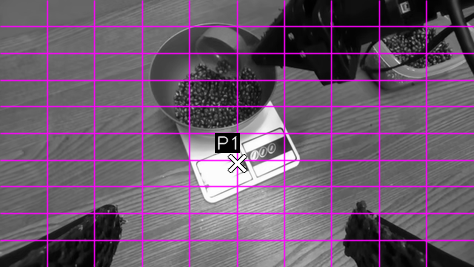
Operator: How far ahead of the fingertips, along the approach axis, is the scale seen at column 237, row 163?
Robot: 9.0 inches ahead.
